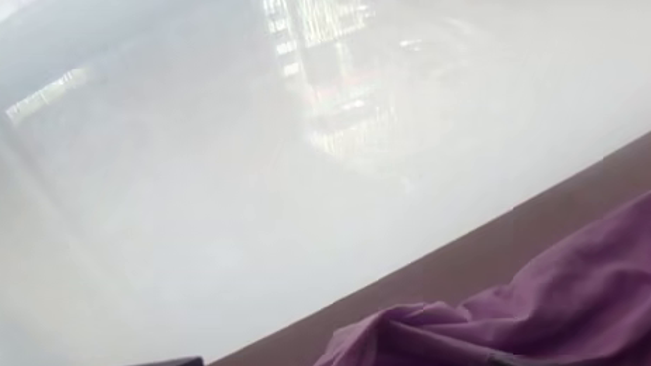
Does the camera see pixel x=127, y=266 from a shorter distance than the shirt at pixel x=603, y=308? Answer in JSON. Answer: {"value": false}
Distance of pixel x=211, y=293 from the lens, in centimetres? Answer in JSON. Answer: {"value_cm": 34.1}
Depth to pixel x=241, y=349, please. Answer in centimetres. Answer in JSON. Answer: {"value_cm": 27.7}
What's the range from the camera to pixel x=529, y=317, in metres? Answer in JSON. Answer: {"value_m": 0.231}
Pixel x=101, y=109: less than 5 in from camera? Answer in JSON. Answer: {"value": false}
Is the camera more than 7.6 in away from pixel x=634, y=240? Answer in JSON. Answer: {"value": true}
